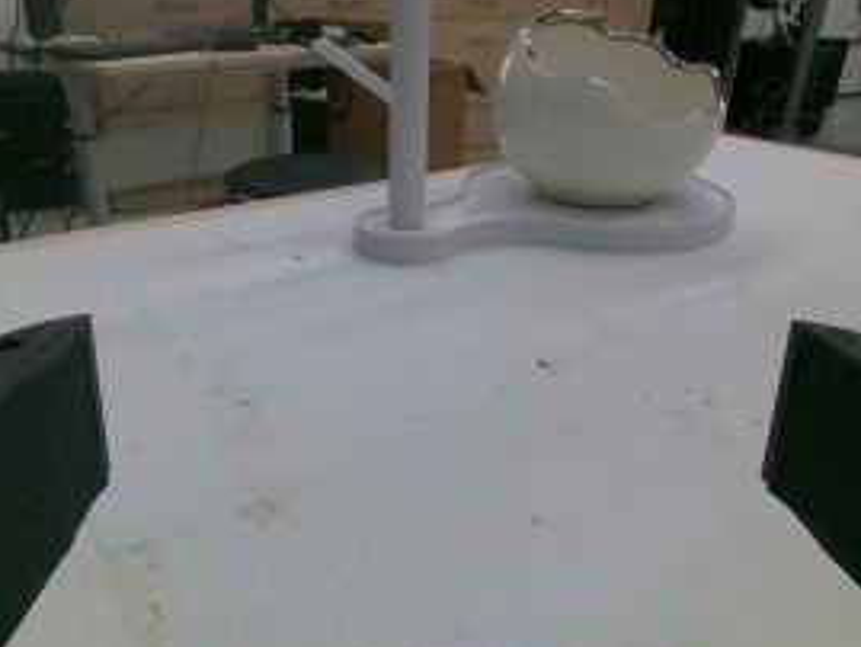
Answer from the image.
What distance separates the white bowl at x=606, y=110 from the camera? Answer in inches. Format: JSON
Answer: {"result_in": 14.4}
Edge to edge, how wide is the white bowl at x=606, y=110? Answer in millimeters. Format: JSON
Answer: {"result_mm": 123}
